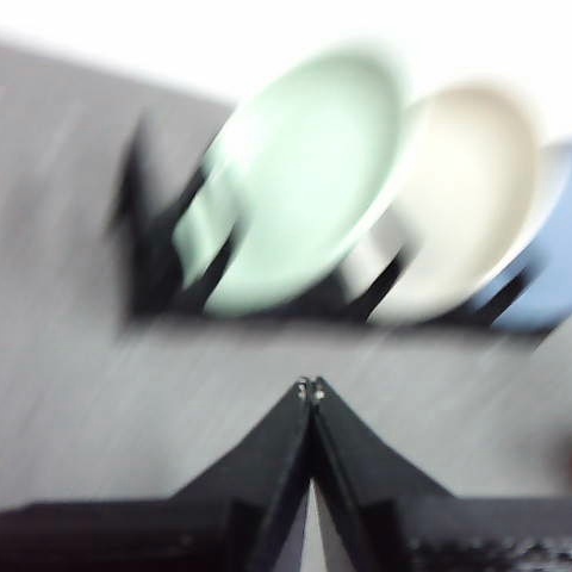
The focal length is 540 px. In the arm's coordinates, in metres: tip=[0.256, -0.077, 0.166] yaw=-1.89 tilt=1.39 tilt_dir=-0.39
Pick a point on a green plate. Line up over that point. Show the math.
Green plate: at (302, 179)
Where the gripper would land: below the image
Offset right in the image ~ 0.010 m
Offset up in the image ~ 0.261 m
Image right, in the arm's axes = (cos(yaw), sin(yaw)) = (cos(-1.89), sin(-1.89)) = (-0.314, -0.949)
Image up, in the arm's axes = (-sin(yaw), cos(yaw)) = (0.949, -0.314)
Move = offset right * image right + offset up * image up = 0.010 * (-0.314, -0.949) + 0.261 * (0.949, -0.314) = (0.245, -0.091) m
New position = tip + move = (0.256, -0.077) + (0.245, -0.091) = (0.501, -0.168) m
Distance to move = sqrt(0.245**2 + (-0.091)**2) = 0.261 m
Lined up before moving (within 0.02 m)? 0.261 >= 0.02, so no
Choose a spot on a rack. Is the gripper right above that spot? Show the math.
Rack: at (160, 263)
Where the gripper would land: below the image
Offset right in the image ~ -0.061 m
Offset up in the image ~ 0.205 m
Image right, in the arm's axes = (cos(yaw), sin(yaw)) = (cos(-1.89), sin(-1.89)) = (-0.314, -0.949)
Image up, in the arm's axes = (-sin(yaw), cos(yaw)) = (0.949, -0.314)
Move = offset right * image right + offset up * image up = -0.061 * (-0.314, -0.949) + 0.205 * (0.949, -0.314) = (0.214, -0.006) m
New position = tip + move = (0.256, -0.077) + (0.214, -0.006) = (0.470, -0.083) m
Distance to move = sqrt(0.214**2 + (-0.006)**2) = 0.214 m
Lined up (within 0.02 m)? 0.214 >= 0.02, so no
